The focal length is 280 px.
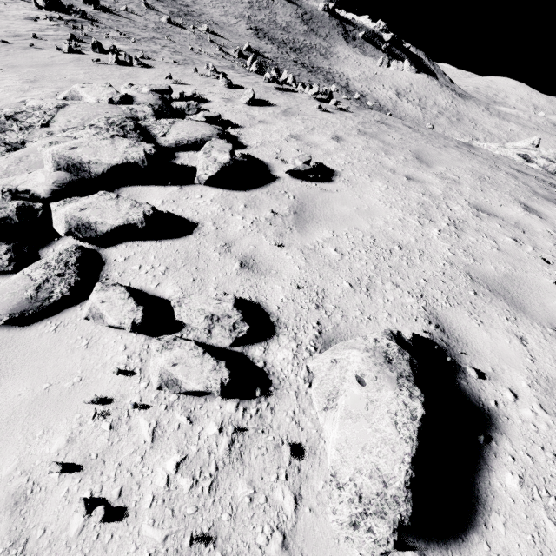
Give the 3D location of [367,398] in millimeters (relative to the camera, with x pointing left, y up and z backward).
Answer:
(-571, -765, -1767)

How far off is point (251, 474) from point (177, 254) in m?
2.32

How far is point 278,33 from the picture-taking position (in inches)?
2675

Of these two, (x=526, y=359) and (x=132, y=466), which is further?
(x=526, y=359)

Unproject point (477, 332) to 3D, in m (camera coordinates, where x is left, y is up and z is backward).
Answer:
(-1.92, -0.52, -2.67)

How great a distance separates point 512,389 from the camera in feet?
7.39

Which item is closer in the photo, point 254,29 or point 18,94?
point 18,94

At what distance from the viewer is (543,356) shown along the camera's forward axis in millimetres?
2525

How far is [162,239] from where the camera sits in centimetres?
341

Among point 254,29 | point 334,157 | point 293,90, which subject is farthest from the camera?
point 254,29

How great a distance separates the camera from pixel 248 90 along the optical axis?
8.45 meters

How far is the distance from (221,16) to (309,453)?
8230cm

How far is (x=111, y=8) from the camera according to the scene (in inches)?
1379

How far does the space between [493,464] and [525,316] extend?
68.8 inches

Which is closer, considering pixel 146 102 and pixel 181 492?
pixel 181 492

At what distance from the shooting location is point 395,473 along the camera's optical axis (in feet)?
4.91

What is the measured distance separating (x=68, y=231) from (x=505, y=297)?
16.2ft

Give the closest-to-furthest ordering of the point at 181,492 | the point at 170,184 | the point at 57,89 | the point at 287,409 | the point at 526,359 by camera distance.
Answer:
the point at 181,492
the point at 287,409
the point at 526,359
the point at 170,184
the point at 57,89

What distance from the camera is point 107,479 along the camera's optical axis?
1749 mm

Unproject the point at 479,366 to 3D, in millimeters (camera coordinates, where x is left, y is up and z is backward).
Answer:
(-1728, -758, -2389)

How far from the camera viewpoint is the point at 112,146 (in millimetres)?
4234

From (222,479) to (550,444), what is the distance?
228 cm

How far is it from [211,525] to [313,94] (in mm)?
11932
